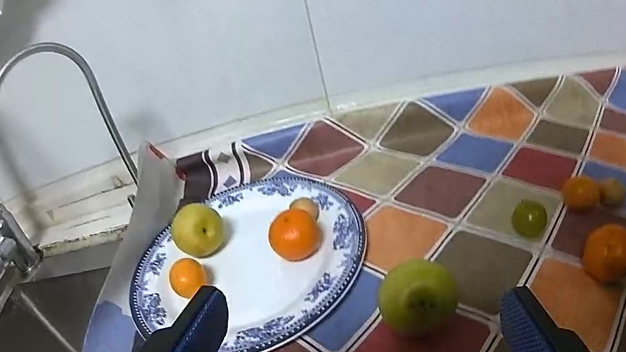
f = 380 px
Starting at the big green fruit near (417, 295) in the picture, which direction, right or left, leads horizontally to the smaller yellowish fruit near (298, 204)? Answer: left
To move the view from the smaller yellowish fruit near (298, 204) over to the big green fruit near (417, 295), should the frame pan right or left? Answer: right
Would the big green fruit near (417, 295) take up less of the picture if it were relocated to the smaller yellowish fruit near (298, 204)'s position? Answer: yes
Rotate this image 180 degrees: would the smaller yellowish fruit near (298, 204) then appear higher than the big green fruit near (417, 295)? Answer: no
